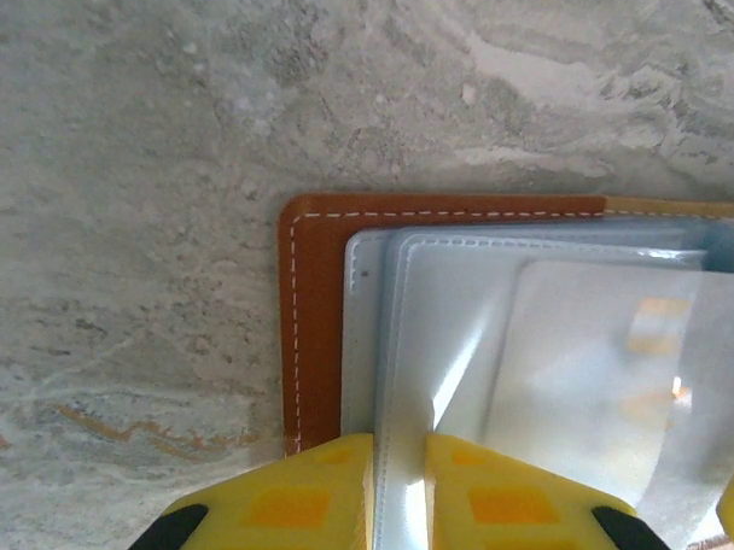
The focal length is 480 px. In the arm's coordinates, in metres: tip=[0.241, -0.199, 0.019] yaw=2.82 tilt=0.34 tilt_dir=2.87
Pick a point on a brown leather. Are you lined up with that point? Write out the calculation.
Brown leather: at (318, 223)
Going straight down, the gripper lands at: (398, 459)
Error right in the image ~ -0.012 m
Error up in the image ~ 0.048 m
Image right, in the arm's axes = (cos(yaw), sin(yaw)) = (cos(2.82), sin(2.82)) = (-0.949, 0.316)
Image up, in the arm's axes = (-sin(yaw), cos(yaw)) = (-0.316, -0.949)
Move = error right * image right + error up * image up = -0.012 * (-0.949, 0.316) + 0.048 * (-0.316, -0.949) = (-0.004, -0.049) m
Goal = tip + move = (0.241, -0.199) + (-0.004, -0.049) = (0.237, -0.248) m
Length of the move = sqrt((-0.004)**2 + (-0.049)**2) = 0.049 m
Lined up (within 0.02 m)? 0.049 >= 0.02, so no
